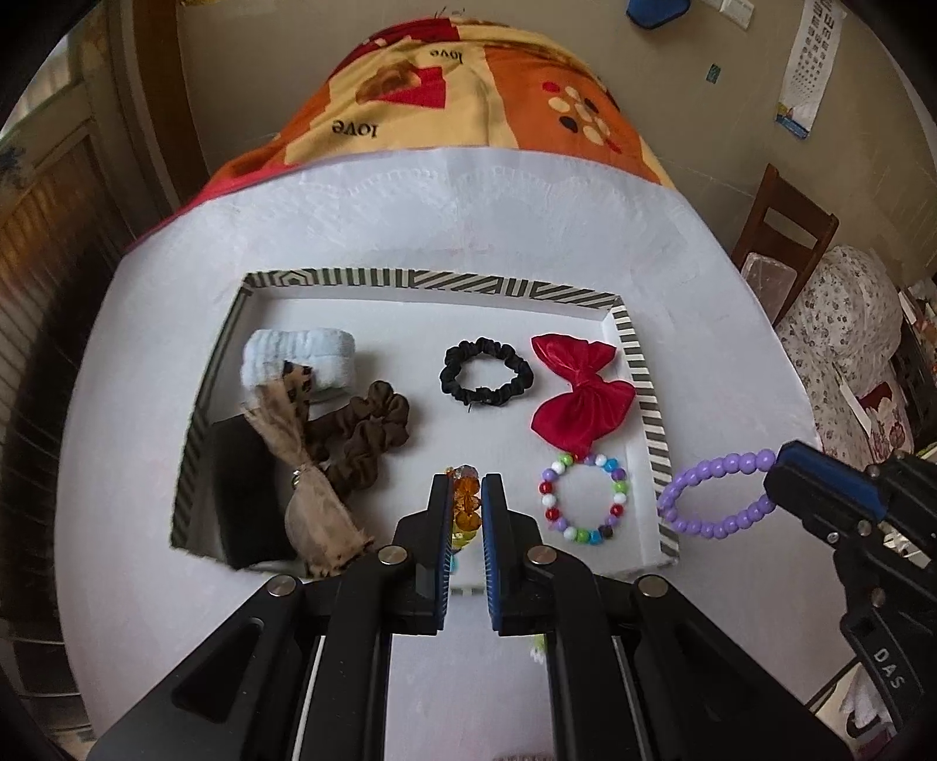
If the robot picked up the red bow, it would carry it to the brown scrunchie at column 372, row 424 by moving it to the left in the frame.
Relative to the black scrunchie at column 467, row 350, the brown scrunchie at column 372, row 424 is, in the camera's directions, 60 mm to the left, 52 mm down and 51 mm back.
